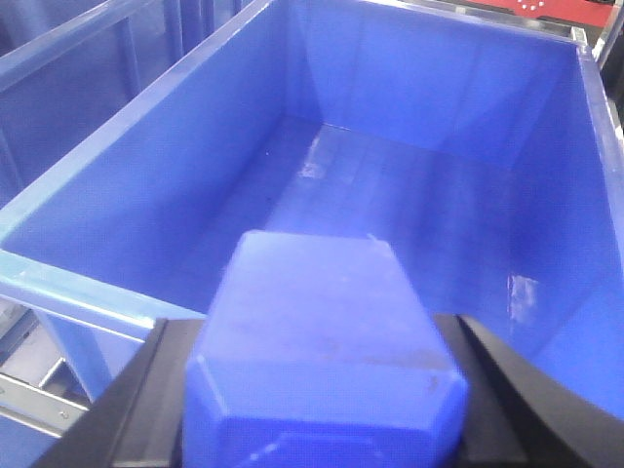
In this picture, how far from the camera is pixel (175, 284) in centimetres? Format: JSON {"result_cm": 43.2}
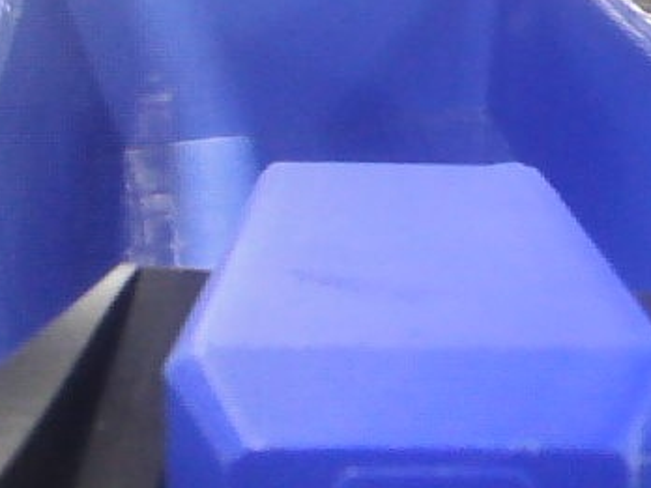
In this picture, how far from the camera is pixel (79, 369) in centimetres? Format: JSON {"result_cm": 9.3}
